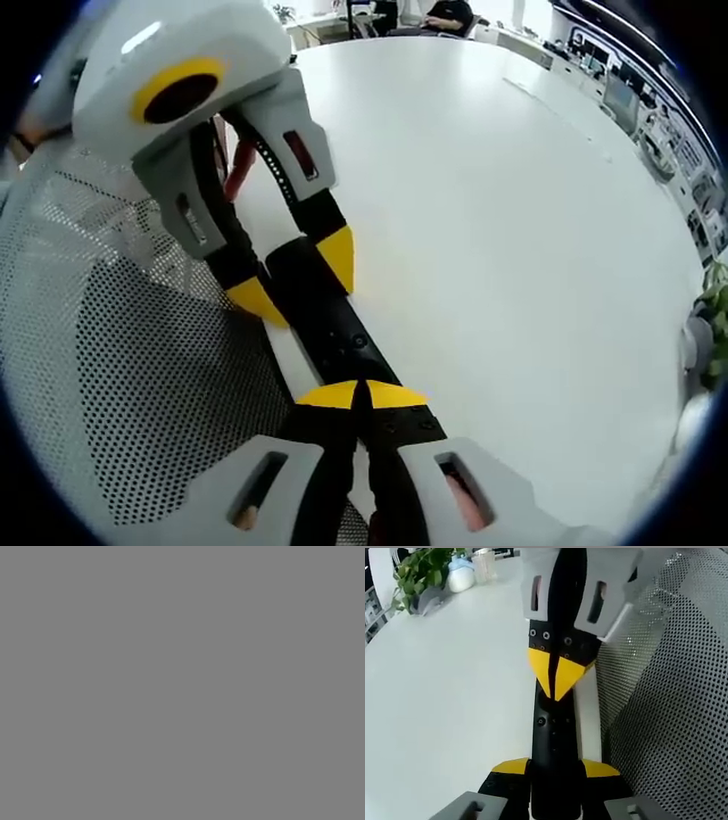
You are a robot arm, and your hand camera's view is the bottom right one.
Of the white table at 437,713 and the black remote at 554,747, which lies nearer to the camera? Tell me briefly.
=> The black remote, by the look of it.
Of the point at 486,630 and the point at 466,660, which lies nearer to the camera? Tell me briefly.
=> The point at 466,660, by the look of it.
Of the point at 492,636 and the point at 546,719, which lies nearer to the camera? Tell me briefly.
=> The point at 546,719, by the look of it.
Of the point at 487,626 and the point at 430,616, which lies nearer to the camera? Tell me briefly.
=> The point at 487,626, by the look of it.
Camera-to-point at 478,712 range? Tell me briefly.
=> The point at 478,712 sits about 17.9 cm away.
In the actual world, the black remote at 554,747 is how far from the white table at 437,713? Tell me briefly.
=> 16.8 cm or so.
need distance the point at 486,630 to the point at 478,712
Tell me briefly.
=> Best guess: 17.2 cm.
